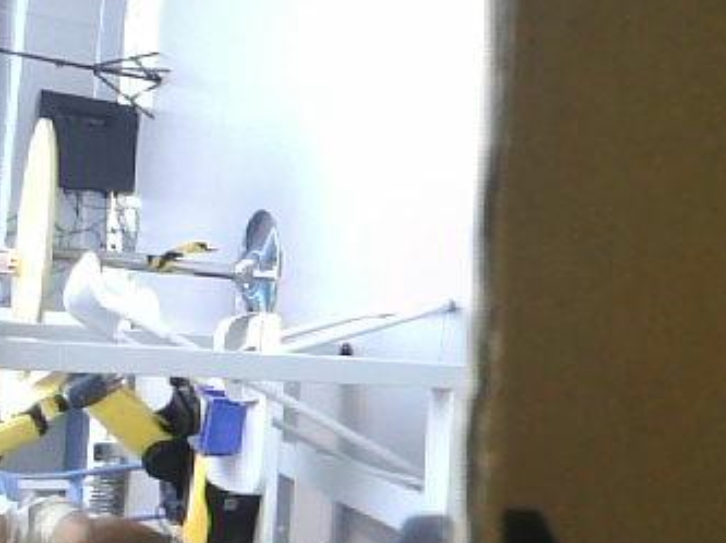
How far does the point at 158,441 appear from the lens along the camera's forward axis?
14.261ft

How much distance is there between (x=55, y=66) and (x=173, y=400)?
2150mm

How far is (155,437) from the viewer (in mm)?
4426

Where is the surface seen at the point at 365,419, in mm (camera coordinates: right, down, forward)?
(6, 361, 2616)

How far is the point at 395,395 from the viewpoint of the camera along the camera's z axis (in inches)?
97.05

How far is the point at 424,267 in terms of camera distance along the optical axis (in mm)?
2392

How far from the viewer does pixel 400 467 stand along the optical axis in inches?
93.11

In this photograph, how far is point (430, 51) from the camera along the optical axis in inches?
97.77

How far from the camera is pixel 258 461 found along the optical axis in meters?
2.42

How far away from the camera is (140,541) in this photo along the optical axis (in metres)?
4.33

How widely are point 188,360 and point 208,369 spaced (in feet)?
0.12

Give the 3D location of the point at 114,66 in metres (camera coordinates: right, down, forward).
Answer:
(-1.280, -1.064, 5.834)

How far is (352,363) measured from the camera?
192.5 cm

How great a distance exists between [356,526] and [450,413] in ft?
2.32

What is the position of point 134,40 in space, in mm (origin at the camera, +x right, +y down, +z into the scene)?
(-1196, -1219, 5918)
